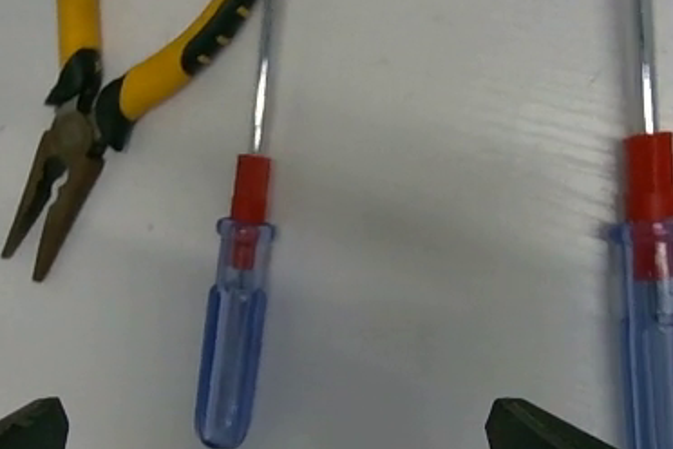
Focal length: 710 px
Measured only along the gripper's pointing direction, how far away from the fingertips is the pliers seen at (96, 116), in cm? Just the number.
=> 13.7
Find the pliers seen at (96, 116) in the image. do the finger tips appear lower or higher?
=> Lower
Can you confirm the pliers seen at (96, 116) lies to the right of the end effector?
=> No
